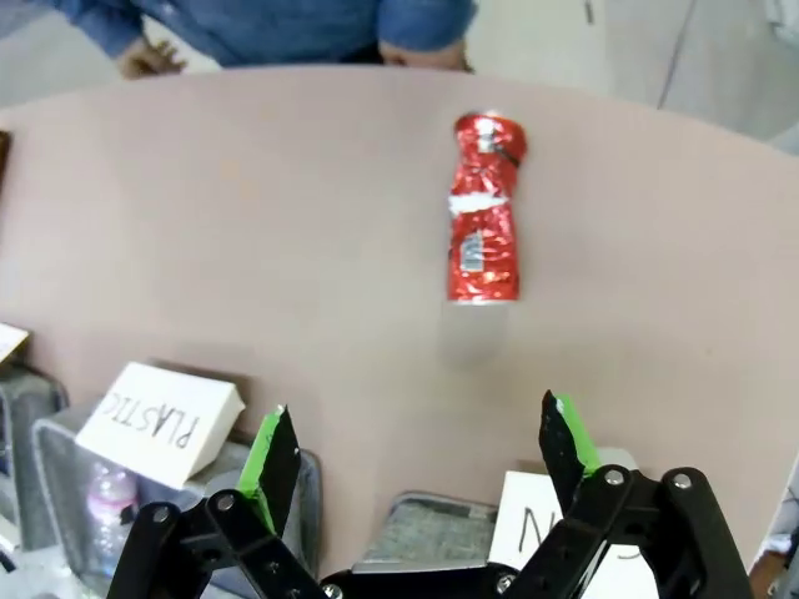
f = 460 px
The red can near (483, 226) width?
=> 1.7 in
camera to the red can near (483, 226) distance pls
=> 11.5 in
